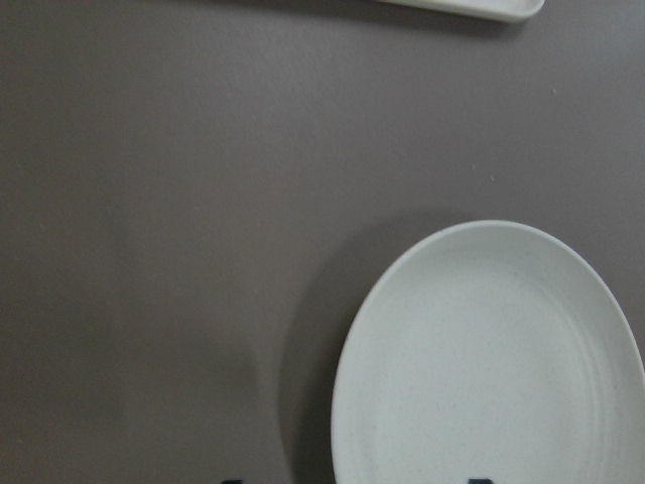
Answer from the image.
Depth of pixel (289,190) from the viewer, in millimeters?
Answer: It's roughly 221mm from the lens.
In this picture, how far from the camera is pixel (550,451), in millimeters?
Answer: Estimated at 248mm.
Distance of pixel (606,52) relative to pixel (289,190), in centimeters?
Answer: It's about 24.5cm.
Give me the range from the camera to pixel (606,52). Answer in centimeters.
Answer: That's 31.0cm.
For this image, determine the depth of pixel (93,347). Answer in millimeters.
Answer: Approximately 182mm.
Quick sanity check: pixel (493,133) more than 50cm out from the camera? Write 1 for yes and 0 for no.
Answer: 0
